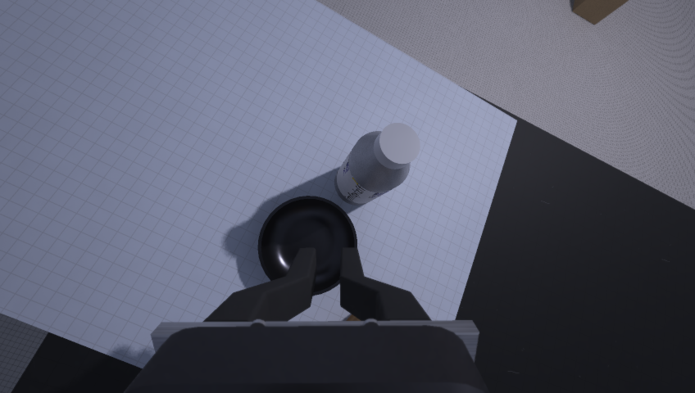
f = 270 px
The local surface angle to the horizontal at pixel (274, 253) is 39°.
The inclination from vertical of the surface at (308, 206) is 43°.
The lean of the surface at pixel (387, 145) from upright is 90°.
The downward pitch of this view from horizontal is 74°.
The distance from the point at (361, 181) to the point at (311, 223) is 9cm.
